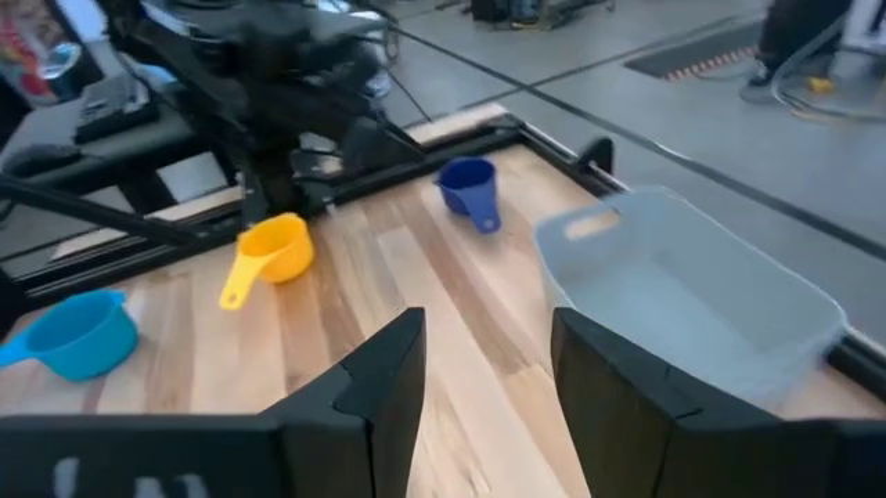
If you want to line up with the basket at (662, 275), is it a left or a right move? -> right
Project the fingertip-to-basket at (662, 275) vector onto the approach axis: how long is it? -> 12.0 inches
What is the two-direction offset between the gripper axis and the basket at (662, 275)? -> right 7.6 inches, down 4.7 inches
